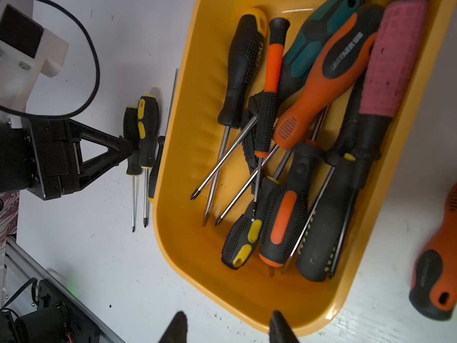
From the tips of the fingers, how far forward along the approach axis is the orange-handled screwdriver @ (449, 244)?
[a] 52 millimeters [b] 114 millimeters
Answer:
[a]
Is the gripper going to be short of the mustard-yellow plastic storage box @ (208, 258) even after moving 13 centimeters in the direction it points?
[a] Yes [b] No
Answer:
[b]
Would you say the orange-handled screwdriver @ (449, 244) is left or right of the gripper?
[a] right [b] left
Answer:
[a]
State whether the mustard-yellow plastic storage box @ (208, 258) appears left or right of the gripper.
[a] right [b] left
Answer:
[b]
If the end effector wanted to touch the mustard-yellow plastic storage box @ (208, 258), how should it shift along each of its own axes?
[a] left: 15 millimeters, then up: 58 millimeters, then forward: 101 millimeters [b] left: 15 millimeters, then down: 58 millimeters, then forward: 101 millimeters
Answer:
[b]
